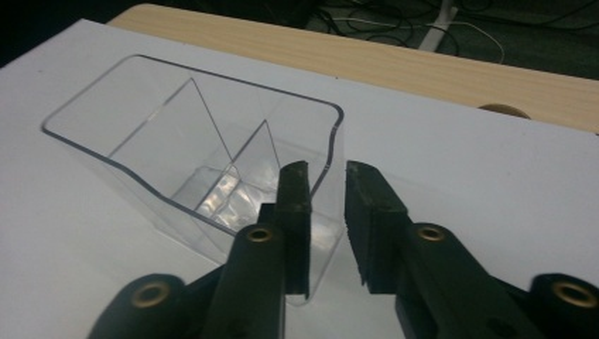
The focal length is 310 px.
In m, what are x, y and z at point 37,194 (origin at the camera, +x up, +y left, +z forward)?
(-0.021, 0.217, 0.253)

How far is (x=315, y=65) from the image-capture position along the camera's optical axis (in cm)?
34.4

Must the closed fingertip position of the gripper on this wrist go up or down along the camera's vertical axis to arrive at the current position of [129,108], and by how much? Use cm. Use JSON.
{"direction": "up", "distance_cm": 3.9}

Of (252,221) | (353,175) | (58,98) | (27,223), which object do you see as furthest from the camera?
(58,98)

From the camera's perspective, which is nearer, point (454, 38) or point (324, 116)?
point (324, 116)

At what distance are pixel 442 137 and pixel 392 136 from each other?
0.04 metres

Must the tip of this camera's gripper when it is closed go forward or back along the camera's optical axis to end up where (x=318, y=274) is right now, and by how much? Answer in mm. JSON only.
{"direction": "forward", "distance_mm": 73}

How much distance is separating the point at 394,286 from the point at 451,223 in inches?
5.48

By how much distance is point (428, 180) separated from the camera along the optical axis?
21.5 cm

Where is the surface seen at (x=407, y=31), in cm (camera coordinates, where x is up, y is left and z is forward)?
(65.4, -51.7, 145.5)

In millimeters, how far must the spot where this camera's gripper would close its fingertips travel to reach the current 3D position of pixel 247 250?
52

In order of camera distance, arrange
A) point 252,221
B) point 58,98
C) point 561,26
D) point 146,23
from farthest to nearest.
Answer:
point 561,26, point 146,23, point 58,98, point 252,221

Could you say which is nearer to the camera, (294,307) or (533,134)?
(294,307)

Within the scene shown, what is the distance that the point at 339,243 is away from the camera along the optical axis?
0.640ft

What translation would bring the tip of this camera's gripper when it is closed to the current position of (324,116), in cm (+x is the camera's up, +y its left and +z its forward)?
(2.9, -0.2, 1.8)

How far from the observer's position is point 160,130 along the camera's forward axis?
6.19 inches

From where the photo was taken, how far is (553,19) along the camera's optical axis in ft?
4.50

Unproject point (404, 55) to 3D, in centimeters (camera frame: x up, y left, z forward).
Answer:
(12.5, -11.6, 33.7)

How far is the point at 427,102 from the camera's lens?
260 millimetres

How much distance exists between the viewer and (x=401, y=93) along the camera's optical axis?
0.27m

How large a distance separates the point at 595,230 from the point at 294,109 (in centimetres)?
19.3

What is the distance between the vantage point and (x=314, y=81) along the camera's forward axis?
0.973 feet

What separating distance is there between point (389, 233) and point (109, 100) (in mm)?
156

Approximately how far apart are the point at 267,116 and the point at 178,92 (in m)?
0.05

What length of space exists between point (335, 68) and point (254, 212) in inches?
7.81

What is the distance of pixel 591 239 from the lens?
0.18 m
